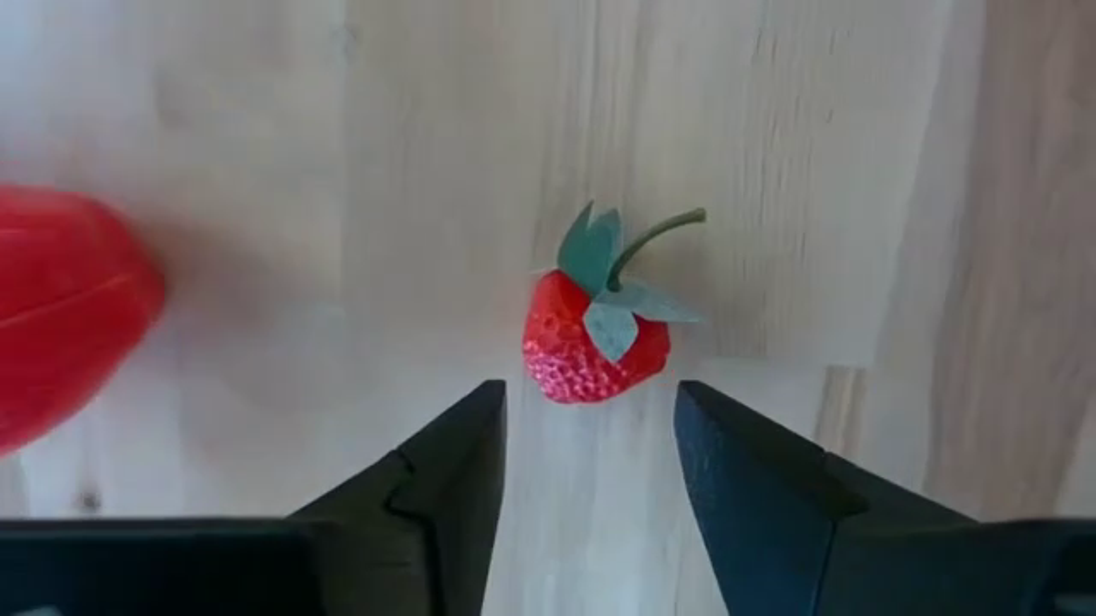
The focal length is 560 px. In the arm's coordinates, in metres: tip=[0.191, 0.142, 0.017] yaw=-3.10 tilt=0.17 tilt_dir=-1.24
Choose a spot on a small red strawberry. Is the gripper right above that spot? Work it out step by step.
Small red strawberry: pixel (596, 334)
Where the gripper would land: (602, 393)
Gap right in the picture ≈ -0.001 m
Gap up in the picture ≈ 0.014 m
Picture right, in the arm's axes = (cos(yaw), sin(yaw)) = (cos(-3.10), sin(-3.10)) = (-0.999, -0.042)
Picture up, in the arm's axes = (-sin(yaw), cos(yaw)) = (0.042, -0.999)
Move = gap right × picture right + gap up × picture up = -0.001 × (-0.999, -0.042) + 0.014 × (0.042, -0.999) = (0.002, -0.014) m
Goal = tip + move = (0.191, 0.142) + (0.002, -0.014) = (0.193, 0.128) m
Length of the move = √(0.002² + (-0.014)²) = 0.014 m
Lined up (within 0.02 m)? 0.014 < 0.02, so yes
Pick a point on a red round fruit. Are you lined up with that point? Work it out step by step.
Red round fruit: pixel (71, 317)
Where the gripper would land: (602, 393)
Gap right in the picture ≈ -0.113 m
Gap up in the picture ≈ 0.018 m
Picture right, in the arm's axes = (cos(yaw), sin(yaw)) = (cos(-3.10), sin(-3.10)) = (-0.999, -0.042)
Picture up, in the arm's axes = (-sin(yaw), cos(yaw)) = (0.042, -0.999)
Move = gap right × picture right + gap up × picture up = -0.113 × (-0.999, -0.042) + 0.018 × (0.042, -0.999) = (0.114, -0.013) m
Goal = tip + move = (0.191, 0.142) + (0.114, -0.013) = (0.305, 0.129) m
Length of the move = √(0.114² + (-0.013)²) = 0.115 m
Lined up (within 0.02 m)? 0.115 ≥ 0.02, so no
